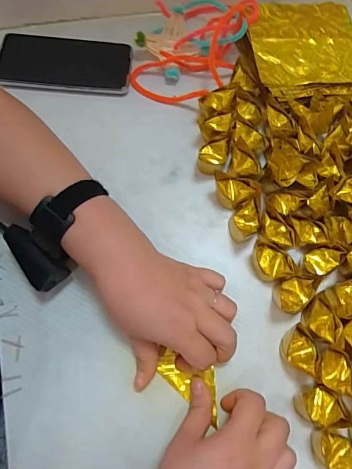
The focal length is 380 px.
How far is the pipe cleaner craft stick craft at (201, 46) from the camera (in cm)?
50.4
